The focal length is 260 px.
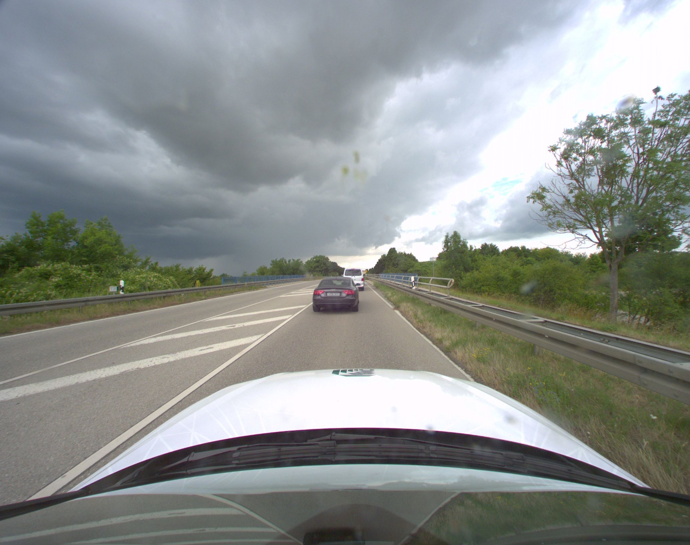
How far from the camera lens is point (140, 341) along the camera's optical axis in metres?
5.98

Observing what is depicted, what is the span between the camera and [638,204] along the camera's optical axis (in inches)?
283

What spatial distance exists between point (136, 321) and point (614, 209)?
14.5 m

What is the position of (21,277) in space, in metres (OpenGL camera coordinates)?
(-12.96, -0.26, -10.19)

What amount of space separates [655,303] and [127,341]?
44.8 feet

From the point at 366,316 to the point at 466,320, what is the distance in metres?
3.51

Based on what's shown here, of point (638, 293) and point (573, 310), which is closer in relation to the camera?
point (638, 293)

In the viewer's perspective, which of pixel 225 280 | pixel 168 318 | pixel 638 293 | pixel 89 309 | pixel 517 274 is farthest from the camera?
pixel 225 280

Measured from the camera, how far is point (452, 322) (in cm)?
644

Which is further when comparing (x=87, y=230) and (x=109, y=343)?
(x=87, y=230)

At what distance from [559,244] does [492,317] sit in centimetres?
642

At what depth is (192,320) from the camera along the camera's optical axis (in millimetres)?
8669

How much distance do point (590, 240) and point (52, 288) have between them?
64.8 feet

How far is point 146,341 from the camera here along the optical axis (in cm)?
598

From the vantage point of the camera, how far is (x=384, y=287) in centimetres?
2037

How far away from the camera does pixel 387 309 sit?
35.1 feet

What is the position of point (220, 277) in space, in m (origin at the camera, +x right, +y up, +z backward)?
(-10.80, -0.52, -21.63)

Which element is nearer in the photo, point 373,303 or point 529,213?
point 529,213

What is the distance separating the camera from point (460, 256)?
20808mm

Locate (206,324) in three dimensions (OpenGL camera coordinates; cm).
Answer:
(-434, -162, -786)

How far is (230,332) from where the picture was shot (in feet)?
22.3

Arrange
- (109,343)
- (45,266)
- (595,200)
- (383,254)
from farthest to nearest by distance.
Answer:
(383,254)
(45,266)
(595,200)
(109,343)

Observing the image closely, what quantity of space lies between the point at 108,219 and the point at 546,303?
26.6 metres
